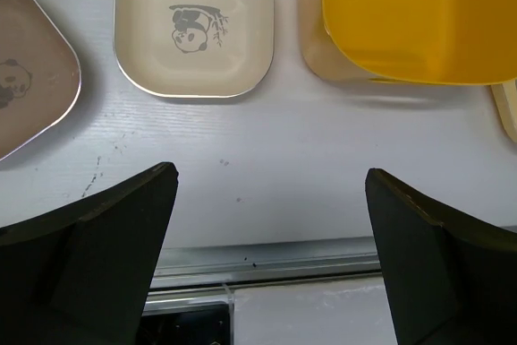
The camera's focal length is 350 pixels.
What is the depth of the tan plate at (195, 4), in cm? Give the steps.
True size ≈ 15.5 cm
Edge pixels: (114, 19), (273, 19)
Size in the image = 273 - 114 = 159 px
Depth = focal length × true size / size in the image = 350 × 15.5 / 159 = 34.1 cm
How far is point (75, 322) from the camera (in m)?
0.08
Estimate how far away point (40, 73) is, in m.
0.32
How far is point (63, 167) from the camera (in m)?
0.32
